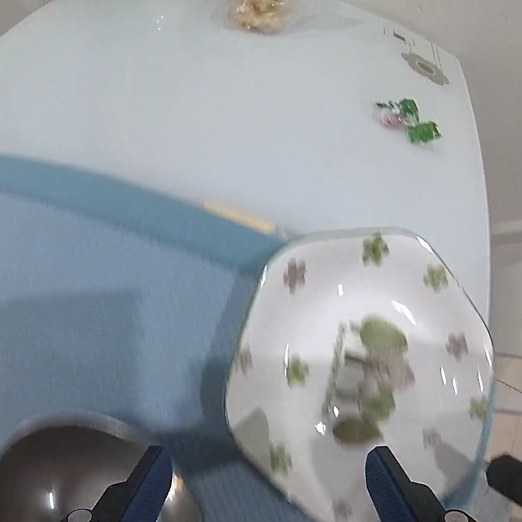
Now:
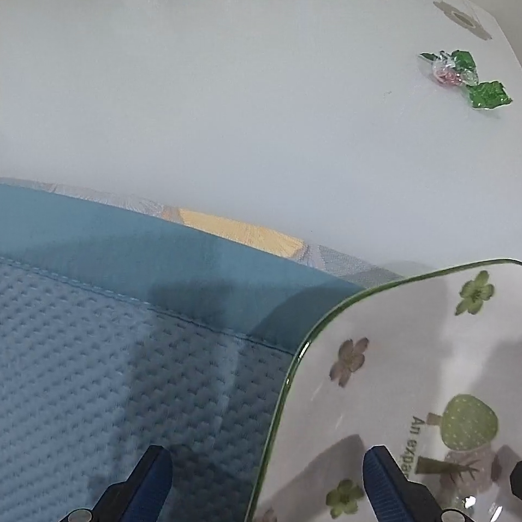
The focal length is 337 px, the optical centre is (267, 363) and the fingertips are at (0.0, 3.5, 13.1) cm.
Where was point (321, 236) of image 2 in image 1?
[287, 223]
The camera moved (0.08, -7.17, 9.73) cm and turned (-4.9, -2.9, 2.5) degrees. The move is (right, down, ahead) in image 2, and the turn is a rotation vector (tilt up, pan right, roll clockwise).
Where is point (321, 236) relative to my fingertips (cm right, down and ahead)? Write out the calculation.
Match in image 1: (287, 223)
Lens distortion: too large to triangulate
Depth by eye ≈ 14.4 cm
Right of the camera ≈ 2.5 cm
Down from the camera ≈ -5.8 cm
From the fingertips = (right, down, depth) - fingertips = (2.5, -5.8, 14.4) - (0.0, 3.5, 13.1) = (2.5, -9.3, 1.3) cm
Between the fingers? no
